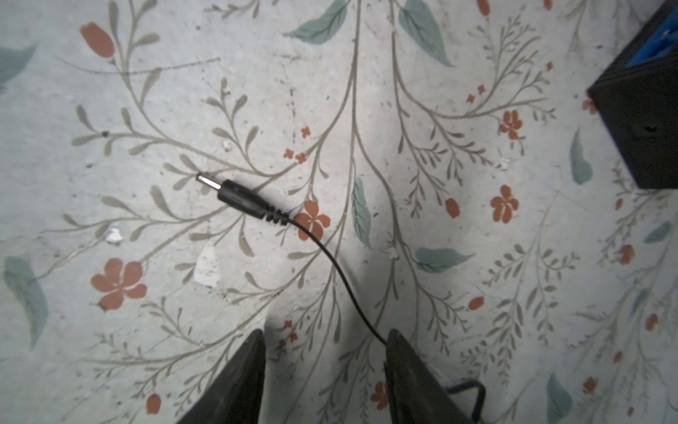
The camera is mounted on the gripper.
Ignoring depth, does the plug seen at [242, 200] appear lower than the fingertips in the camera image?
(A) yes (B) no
B
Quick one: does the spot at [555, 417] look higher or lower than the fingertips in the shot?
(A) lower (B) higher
A
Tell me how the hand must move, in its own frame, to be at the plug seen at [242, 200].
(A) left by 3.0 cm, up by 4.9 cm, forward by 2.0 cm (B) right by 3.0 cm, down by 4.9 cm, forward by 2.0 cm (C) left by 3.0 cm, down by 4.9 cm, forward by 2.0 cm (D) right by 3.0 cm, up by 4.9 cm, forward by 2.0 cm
A
